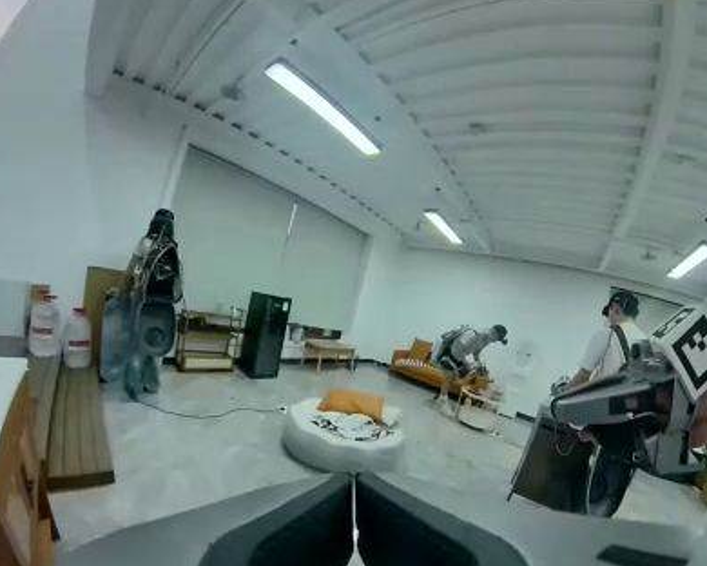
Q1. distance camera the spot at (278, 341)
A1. 324cm.

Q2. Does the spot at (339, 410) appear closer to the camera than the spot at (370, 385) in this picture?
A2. Yes.

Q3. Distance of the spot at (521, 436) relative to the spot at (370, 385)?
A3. 231cm.

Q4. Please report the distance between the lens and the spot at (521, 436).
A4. 297cm.

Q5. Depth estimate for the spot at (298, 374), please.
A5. 361cm.

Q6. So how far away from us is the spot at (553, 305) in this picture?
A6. 403cm.

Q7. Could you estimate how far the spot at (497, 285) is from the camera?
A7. 468cm.

